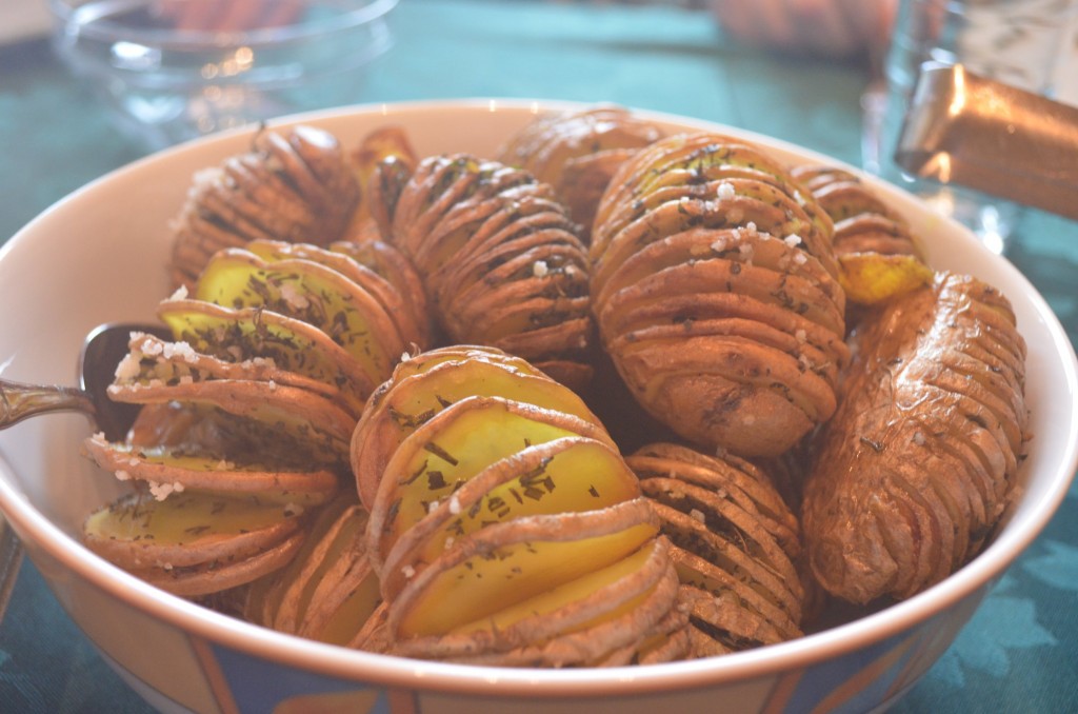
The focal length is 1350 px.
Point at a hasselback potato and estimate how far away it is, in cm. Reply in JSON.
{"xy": [918, 442], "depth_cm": 30.2}
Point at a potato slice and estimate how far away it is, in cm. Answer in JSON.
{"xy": [572, 618], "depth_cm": 25.2}
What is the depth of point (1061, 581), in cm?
37.3
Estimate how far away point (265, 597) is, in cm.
31.2
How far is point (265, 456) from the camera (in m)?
0.325
